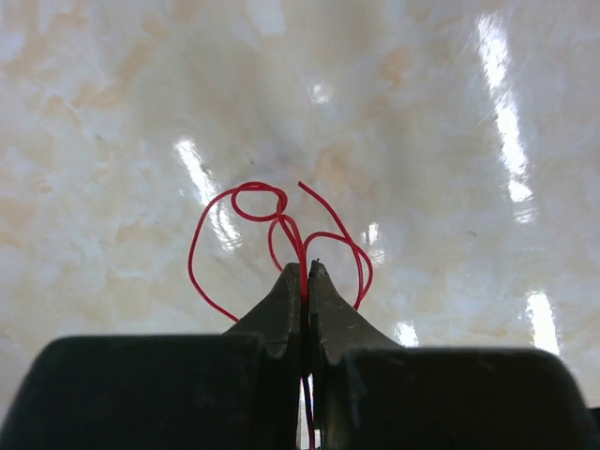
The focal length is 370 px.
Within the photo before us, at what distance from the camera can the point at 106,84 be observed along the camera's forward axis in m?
0.17

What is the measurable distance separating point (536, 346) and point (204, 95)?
21.1 cm

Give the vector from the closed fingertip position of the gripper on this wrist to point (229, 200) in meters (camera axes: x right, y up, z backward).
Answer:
(-0.039, 0.032, -0.033)

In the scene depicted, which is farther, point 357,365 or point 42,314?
point 42,314

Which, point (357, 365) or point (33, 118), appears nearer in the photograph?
point (357, 365)

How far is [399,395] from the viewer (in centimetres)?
3.1

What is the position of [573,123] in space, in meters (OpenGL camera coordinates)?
(0.112, 0.043, -0.151)

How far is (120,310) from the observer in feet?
0.72

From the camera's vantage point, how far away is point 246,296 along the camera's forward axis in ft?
0.67

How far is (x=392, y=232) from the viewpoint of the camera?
0.18m

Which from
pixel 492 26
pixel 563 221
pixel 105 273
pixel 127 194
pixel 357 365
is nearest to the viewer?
pixel 357 365

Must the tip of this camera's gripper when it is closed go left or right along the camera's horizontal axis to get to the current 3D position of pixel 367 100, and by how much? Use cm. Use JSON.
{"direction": "right", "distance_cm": 2.6}

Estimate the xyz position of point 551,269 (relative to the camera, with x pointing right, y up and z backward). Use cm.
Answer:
(12.0, -2.1, -17.6)

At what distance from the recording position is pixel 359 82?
155 millimetres

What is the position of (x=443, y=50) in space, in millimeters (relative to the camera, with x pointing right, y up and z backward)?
(56, 71, -147)

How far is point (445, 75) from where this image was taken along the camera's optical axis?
0.492ft

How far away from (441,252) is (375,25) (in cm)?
10.7

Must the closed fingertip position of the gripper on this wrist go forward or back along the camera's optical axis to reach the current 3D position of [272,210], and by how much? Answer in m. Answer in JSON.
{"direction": "forward", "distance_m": 0.033}

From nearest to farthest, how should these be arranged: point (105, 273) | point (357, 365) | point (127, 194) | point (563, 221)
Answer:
1. point (357, 365)
2. point (563, 221)
3. point (127, 194)
4. point (105, 273)

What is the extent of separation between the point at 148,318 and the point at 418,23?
8.17 inches

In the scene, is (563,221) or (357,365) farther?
(563,221)

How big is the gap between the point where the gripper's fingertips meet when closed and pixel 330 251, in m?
0.04

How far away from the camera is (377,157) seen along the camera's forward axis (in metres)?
0.17

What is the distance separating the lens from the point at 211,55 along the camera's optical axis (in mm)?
158

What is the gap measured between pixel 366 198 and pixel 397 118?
39 mm

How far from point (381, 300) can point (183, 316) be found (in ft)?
0.38

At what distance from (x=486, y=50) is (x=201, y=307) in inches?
7.41
